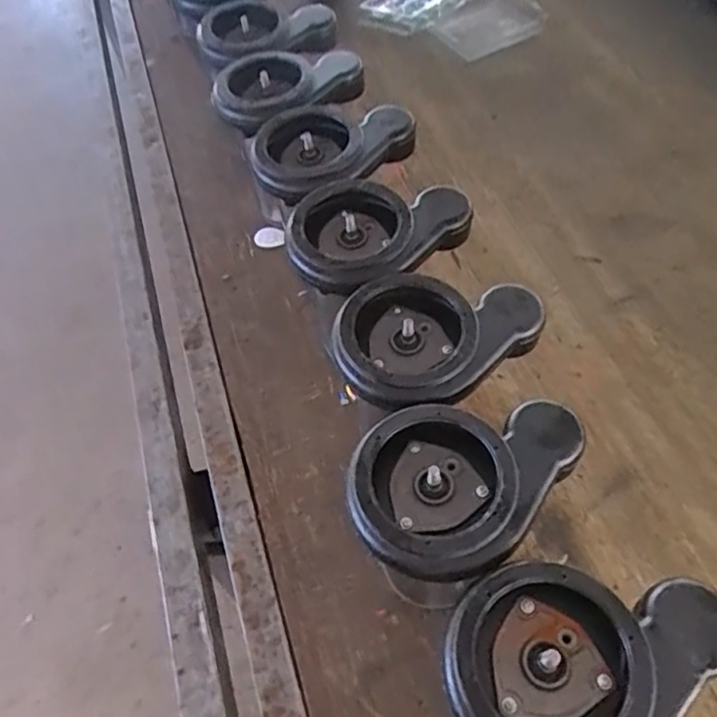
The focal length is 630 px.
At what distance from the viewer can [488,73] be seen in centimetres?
102.5

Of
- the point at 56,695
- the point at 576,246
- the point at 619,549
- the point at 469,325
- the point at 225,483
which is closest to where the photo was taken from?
the point at 469,325

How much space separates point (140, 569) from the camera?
54.85 inches

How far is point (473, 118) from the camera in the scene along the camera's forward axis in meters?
0.94

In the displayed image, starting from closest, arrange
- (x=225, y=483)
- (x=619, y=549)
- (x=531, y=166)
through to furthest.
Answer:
(x=619, y=549) < (x=225, y=483) < (x=531, y=166)

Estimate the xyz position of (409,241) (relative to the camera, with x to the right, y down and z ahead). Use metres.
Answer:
(0.045, -0.103, 0.553)

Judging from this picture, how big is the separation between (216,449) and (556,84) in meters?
0.80

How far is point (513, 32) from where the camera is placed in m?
1.09

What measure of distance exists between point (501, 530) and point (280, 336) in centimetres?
40.2

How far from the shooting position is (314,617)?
0.55 metres

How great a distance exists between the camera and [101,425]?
1.60 meters

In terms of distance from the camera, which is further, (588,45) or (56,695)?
(56,695)

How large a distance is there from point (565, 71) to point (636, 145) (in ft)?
0.70

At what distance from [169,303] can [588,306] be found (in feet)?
1.68

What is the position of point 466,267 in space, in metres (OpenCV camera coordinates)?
(0.137, -0.116, 0.795)

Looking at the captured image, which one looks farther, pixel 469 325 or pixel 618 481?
pixel 618 481

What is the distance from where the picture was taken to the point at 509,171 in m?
0.88

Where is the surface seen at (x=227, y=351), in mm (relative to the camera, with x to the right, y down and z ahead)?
(-153, -8, 735)

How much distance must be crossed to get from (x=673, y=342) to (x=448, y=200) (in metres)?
0.32

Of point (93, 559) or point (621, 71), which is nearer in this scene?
point (621, 71)

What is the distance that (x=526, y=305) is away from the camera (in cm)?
50.6

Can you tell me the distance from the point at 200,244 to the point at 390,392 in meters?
0.47

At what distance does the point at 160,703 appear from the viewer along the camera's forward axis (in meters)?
1.25
